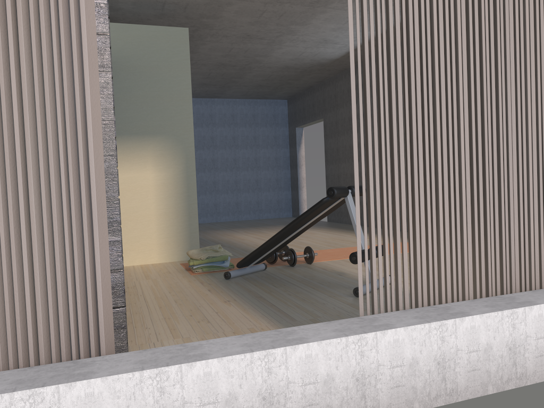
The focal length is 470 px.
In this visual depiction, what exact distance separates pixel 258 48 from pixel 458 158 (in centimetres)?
532

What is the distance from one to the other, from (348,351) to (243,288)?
2090 millimetres

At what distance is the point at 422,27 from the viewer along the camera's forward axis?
1896 millimetres

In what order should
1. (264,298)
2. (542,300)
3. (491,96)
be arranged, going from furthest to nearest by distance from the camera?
(264,298) > (491,96) > (542,300)

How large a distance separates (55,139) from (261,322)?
1624 mm

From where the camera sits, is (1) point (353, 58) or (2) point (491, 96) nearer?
(1) point (353, 58)

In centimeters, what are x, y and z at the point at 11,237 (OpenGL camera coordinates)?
(-79, -10, -143)

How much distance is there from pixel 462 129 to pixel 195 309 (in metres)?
1.95

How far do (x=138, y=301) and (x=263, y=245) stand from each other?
104 centimetres

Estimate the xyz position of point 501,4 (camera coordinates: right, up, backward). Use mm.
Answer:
(986, 858, -2027)

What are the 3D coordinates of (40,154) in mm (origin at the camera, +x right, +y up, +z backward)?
(-710, 151, -1446)

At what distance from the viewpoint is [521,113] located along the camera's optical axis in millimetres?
2087

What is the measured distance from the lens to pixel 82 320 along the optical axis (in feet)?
4.93

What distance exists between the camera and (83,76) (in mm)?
1516

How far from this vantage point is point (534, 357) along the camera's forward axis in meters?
1.86

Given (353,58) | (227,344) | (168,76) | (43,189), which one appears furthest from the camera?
(168,76)

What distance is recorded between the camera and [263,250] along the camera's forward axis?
3825 mm

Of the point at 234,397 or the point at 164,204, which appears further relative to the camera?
the point at 164,204

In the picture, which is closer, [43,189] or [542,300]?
[43,189]

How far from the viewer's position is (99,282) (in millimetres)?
1512

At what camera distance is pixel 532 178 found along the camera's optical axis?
6.89ft

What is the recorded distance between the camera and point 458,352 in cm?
173

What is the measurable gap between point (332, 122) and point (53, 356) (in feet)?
26.2
